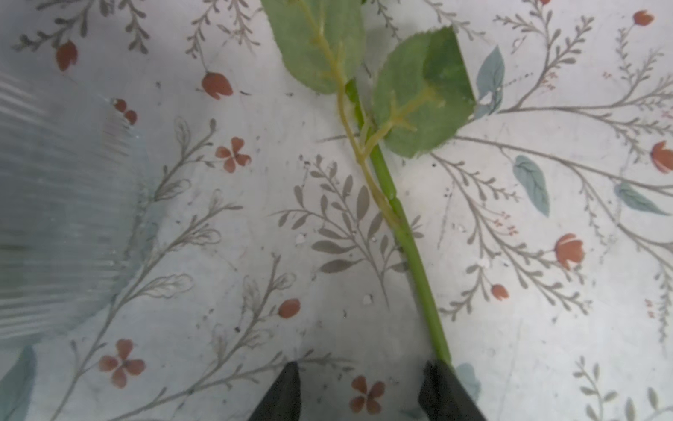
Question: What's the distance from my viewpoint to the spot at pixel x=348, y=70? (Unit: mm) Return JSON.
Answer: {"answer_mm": 96}

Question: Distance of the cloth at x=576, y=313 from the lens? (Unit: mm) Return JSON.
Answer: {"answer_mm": 95}

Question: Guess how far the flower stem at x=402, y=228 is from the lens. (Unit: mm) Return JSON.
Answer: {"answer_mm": 103}

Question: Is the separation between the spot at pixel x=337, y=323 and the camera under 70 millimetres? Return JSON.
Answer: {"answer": false}

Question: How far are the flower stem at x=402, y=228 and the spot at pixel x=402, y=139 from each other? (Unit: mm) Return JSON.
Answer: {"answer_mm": 29}

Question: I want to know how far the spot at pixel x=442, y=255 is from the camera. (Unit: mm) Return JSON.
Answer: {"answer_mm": 101}

